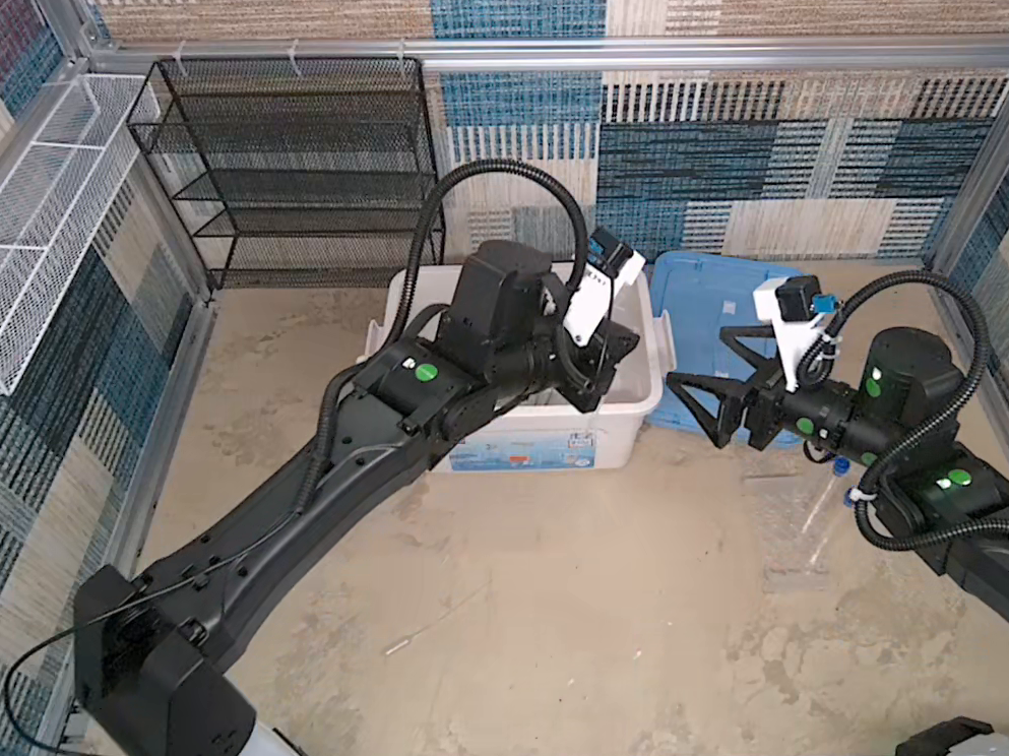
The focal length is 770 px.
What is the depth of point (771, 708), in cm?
81.9
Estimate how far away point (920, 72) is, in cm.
103.8
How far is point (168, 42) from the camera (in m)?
0.95
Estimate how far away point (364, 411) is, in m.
0.52
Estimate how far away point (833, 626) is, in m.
0.87
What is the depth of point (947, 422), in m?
0.58
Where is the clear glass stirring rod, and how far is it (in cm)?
(404, 642), 86.1 cm
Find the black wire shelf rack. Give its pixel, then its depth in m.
(272, 167), 1.117 m
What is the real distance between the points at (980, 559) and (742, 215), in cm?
77.7
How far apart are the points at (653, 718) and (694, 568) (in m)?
0.18
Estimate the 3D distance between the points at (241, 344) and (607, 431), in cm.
57.8
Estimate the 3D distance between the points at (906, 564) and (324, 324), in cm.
85.8
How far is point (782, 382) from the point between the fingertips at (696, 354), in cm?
10.5
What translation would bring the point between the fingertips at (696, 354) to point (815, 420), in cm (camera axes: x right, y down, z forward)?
8.2, 5.5, -9.0
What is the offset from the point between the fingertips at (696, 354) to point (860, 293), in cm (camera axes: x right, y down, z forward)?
10.7, -5.0, -12.1
